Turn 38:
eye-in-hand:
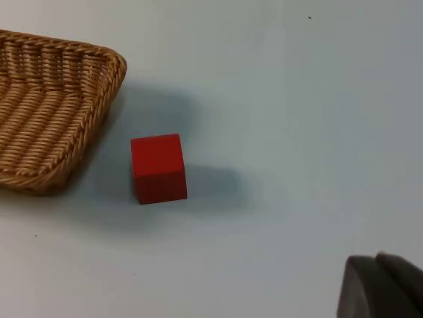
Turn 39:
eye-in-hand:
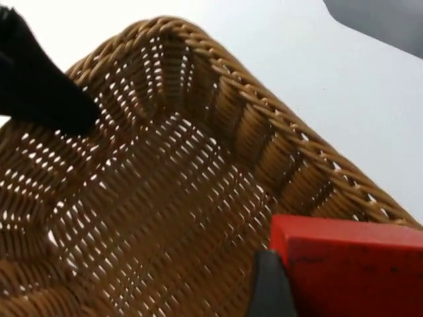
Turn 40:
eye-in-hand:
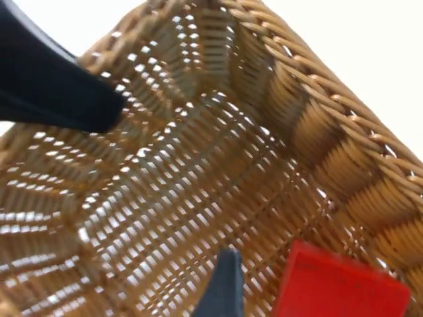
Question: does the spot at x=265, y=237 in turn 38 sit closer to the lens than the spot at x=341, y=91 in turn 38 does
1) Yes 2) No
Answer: 1

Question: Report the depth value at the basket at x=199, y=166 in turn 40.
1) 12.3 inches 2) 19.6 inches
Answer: 1

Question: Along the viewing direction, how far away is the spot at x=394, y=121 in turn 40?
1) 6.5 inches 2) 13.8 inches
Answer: 2

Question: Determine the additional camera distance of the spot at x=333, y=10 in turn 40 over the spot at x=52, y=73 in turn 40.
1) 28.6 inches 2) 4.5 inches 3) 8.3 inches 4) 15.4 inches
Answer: 3

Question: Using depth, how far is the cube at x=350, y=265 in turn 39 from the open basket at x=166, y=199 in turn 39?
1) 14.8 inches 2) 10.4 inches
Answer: 2

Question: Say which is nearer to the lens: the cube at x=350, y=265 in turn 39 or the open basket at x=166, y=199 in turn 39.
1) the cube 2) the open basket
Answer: 1

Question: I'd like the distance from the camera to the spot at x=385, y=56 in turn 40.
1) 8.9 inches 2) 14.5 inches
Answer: 2

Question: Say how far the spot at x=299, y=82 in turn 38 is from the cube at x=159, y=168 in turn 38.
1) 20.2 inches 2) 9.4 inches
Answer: 2

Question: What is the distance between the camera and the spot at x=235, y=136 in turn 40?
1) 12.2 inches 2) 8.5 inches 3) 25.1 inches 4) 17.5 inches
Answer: 1

